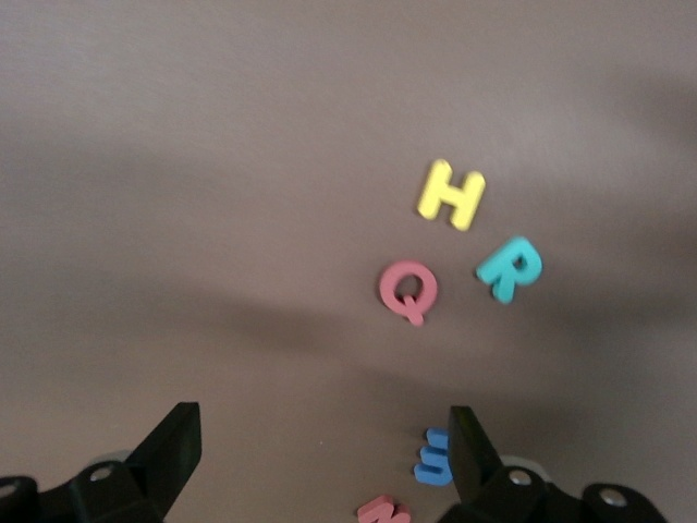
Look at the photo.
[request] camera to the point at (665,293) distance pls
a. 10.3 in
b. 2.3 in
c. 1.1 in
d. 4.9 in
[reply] a.
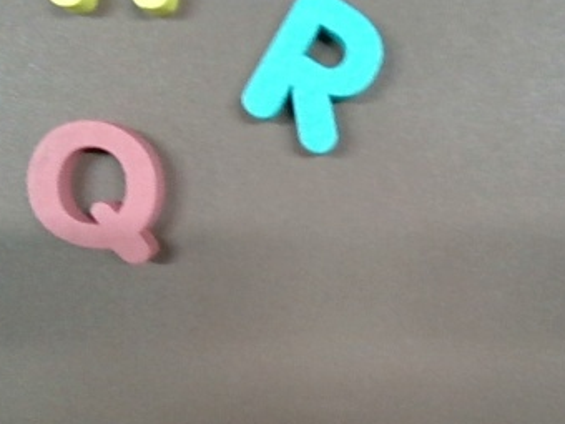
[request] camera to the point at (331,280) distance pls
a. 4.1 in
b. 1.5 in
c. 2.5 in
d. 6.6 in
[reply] d.
